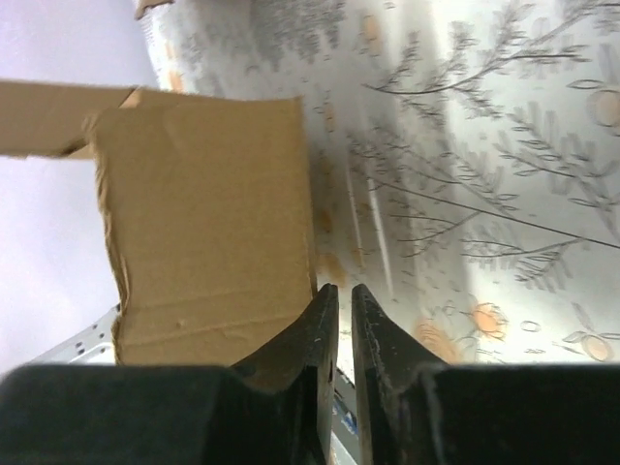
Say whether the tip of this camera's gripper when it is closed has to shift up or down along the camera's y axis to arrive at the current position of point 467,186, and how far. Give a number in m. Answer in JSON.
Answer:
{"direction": "up", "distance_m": 0.038}

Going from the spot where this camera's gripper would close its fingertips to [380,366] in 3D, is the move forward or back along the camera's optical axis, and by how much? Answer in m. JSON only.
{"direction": "back", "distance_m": 0.075}

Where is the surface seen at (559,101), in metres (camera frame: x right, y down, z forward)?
(0.071, -0.037, 0.113)

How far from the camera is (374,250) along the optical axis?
9.42 inches

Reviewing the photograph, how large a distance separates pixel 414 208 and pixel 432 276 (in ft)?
0.112

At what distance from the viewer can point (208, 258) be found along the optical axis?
0.158 metres

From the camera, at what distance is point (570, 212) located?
121 millimetres

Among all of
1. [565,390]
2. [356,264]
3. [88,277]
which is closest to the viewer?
[565,390]

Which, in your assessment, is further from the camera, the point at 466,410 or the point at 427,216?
the point at 427,216

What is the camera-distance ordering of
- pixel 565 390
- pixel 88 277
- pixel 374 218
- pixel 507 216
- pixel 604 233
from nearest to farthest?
1. pixel 565 390
2. pixel 604 233
3. pixel 507 216
4. pixel 374 218
5. pixel 88 277

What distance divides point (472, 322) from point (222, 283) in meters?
0.110

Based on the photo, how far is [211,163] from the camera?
0.155 metres

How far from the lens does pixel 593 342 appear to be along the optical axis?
128 millimetres

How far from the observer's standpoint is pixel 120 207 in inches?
5.96

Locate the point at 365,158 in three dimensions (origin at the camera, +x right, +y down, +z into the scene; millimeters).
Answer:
(29, -38, 214)

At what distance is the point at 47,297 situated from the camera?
2.604 ft

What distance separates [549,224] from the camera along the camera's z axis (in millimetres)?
129

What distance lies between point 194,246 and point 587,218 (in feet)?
0.428

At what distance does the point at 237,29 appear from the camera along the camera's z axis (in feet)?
1.010

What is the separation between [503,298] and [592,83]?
0.087m

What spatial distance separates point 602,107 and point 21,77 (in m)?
0.814

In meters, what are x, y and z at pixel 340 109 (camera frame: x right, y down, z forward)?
(0.016, -0.064, 0.220)

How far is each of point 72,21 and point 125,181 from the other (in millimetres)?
680

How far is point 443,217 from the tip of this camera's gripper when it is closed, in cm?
5.8

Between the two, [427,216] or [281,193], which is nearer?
[281,193]

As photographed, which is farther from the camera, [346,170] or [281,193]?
[346,170]

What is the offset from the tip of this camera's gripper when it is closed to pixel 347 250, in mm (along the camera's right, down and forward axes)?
(12, -8, 123)
